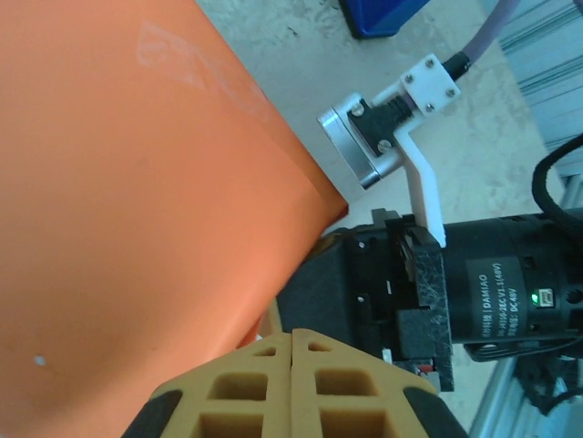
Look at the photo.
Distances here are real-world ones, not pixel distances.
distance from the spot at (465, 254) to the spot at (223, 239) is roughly 101 mm
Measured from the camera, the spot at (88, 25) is 120 mm away.
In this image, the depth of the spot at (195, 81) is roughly 138 mm.
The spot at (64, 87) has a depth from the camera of 113 mm.
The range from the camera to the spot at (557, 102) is 562 mm.
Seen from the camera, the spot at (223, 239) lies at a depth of 134 mm.
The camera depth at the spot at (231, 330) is 132 mm.
